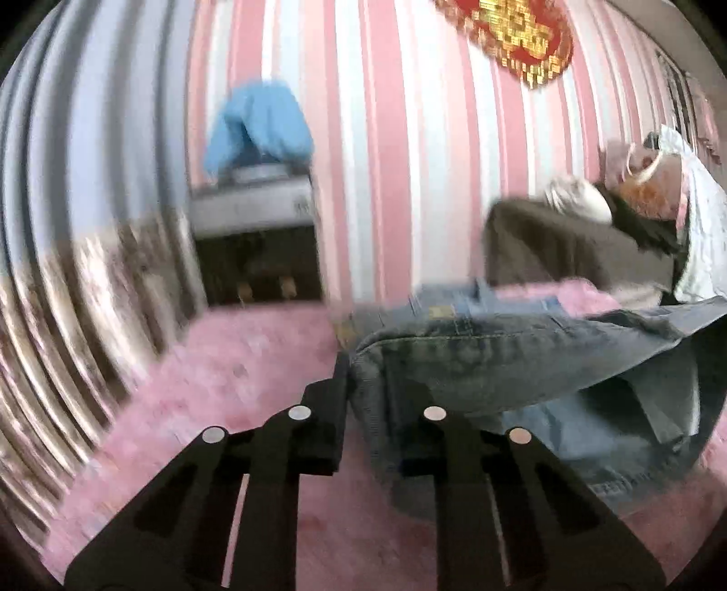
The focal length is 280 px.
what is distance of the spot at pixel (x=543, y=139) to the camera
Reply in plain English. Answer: I'd say 35.8 inches.
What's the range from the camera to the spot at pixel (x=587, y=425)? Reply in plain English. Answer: I'd say 8.5 inches.
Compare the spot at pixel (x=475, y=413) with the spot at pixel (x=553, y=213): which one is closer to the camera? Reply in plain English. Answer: The spot at pixel (x=475, y=413) is in front.
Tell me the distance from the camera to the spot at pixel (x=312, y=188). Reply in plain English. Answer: Approximately 26.1 inches.
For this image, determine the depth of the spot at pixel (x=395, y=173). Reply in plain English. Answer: About 37.6 inches.
